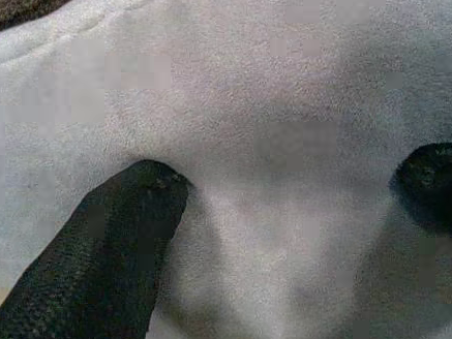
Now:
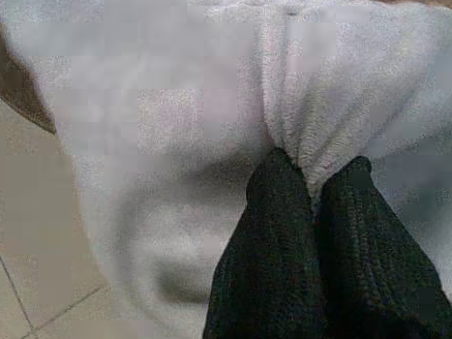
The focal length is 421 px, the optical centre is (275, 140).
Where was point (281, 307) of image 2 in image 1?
on the gripper
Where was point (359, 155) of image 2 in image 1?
moved
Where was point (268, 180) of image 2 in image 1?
on the gripper
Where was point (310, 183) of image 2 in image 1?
moved
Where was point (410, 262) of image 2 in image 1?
on the gripper
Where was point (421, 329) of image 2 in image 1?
on the gripper
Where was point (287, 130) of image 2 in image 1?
moved
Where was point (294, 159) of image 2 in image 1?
moved
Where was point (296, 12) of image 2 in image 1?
moved
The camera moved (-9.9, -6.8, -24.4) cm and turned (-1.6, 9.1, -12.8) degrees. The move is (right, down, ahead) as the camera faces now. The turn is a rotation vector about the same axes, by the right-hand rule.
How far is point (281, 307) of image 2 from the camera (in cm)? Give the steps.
In image 1: it moves with the camera, so can't triangulate
Depth by eye ≈ 5.9 cm
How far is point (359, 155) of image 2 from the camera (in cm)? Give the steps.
In image 1: it moved, so can't triangulate
Depth by eye ≈ 8.5 cm
